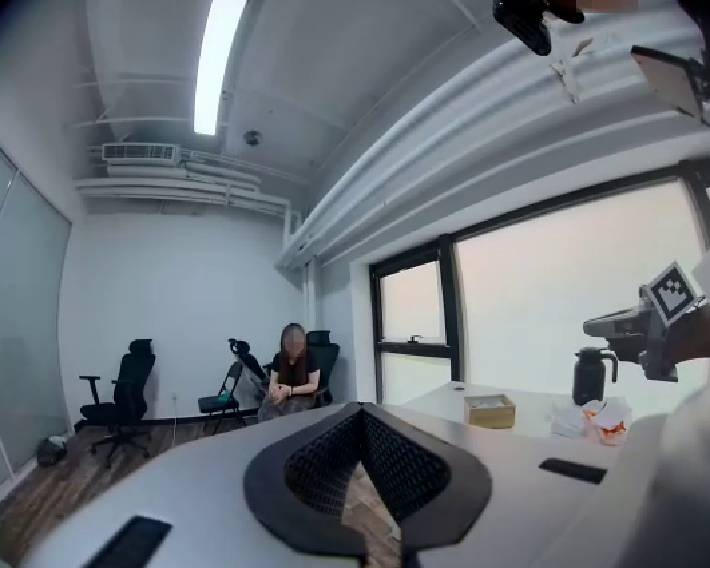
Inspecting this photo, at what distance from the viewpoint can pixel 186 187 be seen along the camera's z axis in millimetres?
1841

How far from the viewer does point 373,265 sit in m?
2.220

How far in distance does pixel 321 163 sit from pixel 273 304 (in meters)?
1.987

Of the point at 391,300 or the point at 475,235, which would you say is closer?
the point at 475,235

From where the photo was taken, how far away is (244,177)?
86.60 inches

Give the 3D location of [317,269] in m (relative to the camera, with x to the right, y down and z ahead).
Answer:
(-0.486, -0.194, 2.611)

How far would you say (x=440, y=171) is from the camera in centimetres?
114.0

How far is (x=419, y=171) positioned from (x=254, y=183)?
7.028 ft

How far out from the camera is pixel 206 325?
6.811 ft

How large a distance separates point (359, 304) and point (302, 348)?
795 millimetres

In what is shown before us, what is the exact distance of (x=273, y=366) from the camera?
1.507m

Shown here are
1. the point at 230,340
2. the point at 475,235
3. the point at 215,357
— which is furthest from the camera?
the point at 215,357

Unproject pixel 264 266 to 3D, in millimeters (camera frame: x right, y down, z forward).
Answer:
(-1227, -249, 2617)

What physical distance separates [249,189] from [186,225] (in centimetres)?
93.8

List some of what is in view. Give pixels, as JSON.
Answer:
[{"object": "crumpled orange-and-white wrapper", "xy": [599, 418]}]

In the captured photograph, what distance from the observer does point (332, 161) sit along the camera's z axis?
2.338 m

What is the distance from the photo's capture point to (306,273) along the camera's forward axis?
2595 millimetres

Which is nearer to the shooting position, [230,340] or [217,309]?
[230,340]
